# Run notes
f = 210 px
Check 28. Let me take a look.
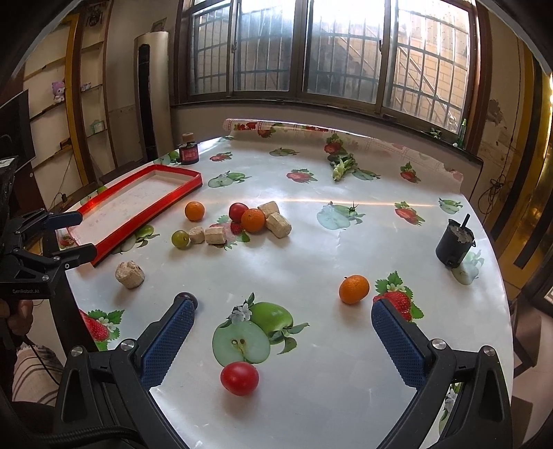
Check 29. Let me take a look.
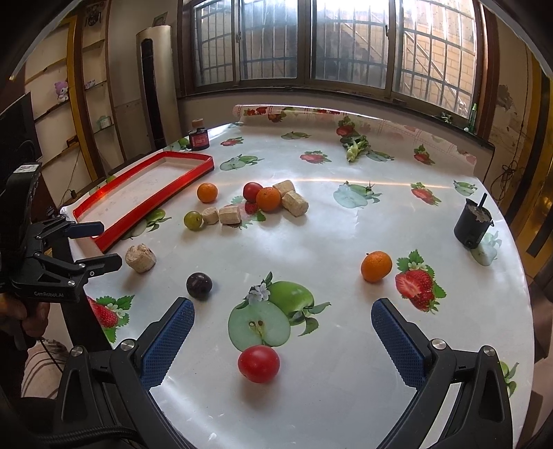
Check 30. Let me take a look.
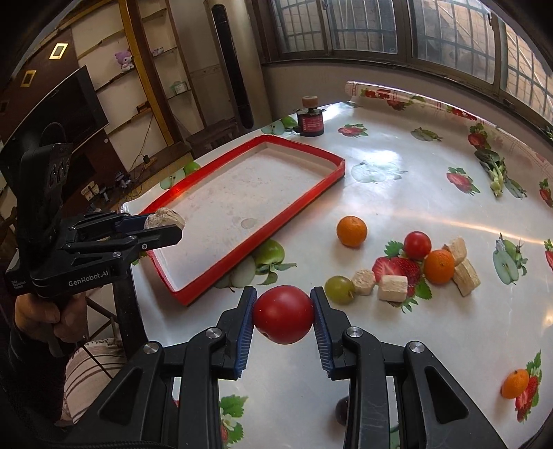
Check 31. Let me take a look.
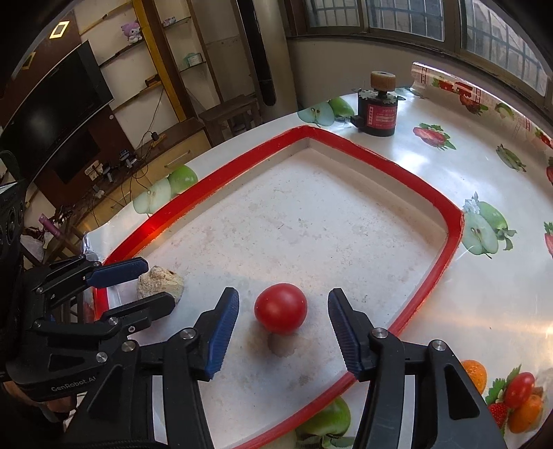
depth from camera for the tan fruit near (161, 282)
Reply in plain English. Maybe 14 cm.
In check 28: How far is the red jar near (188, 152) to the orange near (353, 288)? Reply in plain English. Somewhere around 56 cm.
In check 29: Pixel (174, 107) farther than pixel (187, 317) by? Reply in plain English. Around 155 cm, I think.
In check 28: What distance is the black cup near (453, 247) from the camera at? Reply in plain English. 27 cm.
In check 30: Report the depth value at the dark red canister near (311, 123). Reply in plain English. Approximately 41 cm.
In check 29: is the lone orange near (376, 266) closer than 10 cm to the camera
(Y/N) N
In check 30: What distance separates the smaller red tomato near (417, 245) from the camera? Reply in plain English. Maybe 20 cm.
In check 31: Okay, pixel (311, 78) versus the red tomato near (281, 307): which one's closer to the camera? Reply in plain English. The red tomato near (281, 307).
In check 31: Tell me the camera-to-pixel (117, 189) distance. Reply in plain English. Pixel (117, 189) sits about 124 cm away.
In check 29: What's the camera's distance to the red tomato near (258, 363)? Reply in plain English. Maybe 14 cm.
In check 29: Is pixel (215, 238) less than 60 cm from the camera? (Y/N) Y
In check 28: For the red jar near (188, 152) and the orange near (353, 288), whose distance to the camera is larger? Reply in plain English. Looks like the red jar.
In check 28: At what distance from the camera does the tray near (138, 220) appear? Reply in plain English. 31 cm or so.
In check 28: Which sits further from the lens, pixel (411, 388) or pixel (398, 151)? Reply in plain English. That's pixel (398, 151).
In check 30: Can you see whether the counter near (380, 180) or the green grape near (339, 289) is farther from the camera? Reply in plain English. Looks like the counter.
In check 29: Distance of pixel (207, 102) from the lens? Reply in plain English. Approximately 166 cm.
